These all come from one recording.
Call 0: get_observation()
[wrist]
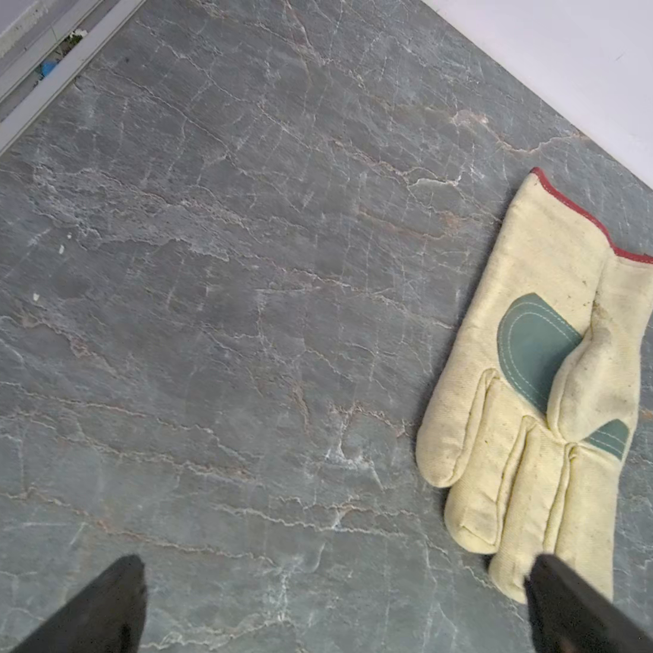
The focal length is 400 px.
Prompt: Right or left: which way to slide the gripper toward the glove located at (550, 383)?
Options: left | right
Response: right

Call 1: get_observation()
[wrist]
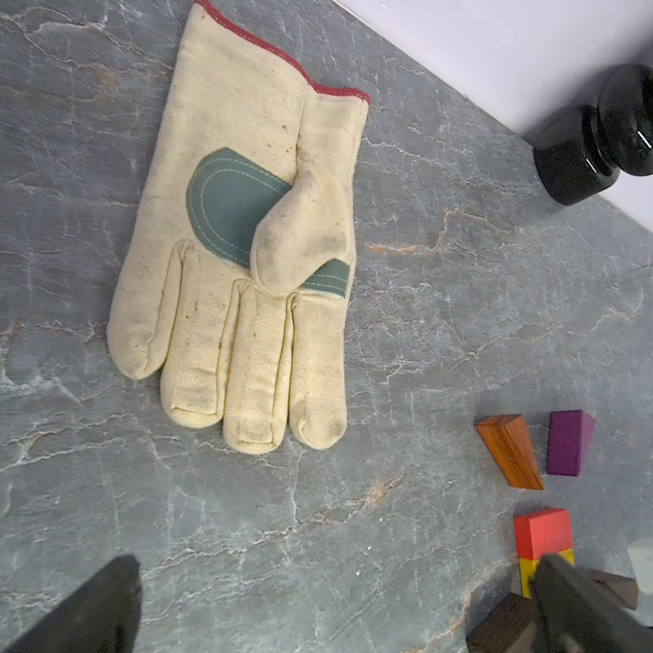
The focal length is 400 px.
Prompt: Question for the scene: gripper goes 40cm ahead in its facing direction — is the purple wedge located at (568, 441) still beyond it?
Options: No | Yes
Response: No

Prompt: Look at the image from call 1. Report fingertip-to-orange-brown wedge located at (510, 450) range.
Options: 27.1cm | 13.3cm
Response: 27.1cm

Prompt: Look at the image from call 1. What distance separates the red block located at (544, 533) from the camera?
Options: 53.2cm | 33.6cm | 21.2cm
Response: 33.6cm

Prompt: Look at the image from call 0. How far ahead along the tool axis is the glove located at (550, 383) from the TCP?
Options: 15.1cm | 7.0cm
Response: 15.1cm

